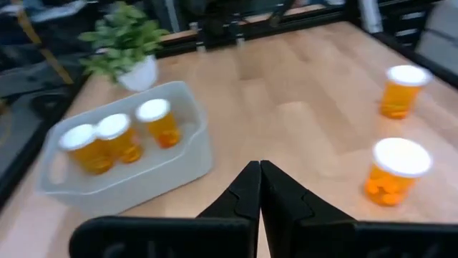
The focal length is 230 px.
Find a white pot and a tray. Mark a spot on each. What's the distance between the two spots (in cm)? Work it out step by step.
White pot: pixel (137, 81), depth ≈ 48.0 cm
Tray: pixel (109, 193), depth ≈ 25.9 cm
Gap across the image ≈ 18.3 cm
Depth gap = 48.0 − 25.9 = 22.1 cm
Straight-line distance = √(gap across the image² + depth gap²) = √(18.3² + 22.1²) = 28.7 cm
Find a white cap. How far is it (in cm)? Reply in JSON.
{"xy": [403, 158], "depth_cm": 21.8}
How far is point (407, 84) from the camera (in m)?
0.304
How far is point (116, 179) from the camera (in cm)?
33.1
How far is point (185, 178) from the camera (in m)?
0.295
